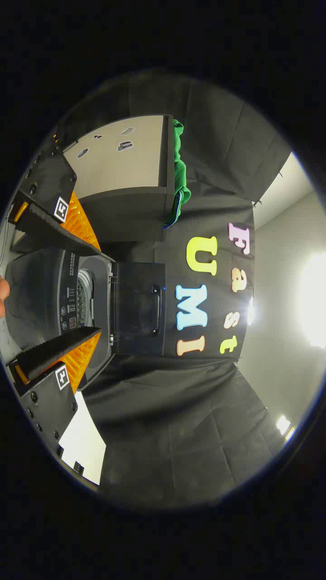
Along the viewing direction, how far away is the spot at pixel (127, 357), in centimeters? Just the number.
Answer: 117.9
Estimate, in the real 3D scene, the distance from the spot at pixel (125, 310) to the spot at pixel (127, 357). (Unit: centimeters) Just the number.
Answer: 82.5
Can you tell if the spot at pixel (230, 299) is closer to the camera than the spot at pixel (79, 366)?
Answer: Nope
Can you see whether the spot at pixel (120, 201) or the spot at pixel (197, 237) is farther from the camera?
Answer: spot at pixel (197, 237)
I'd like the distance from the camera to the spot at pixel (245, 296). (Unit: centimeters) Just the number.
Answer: 123.5
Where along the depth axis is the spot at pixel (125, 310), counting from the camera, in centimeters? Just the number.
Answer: 54.1
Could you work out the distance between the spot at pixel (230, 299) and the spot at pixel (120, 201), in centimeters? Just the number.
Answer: 129.9
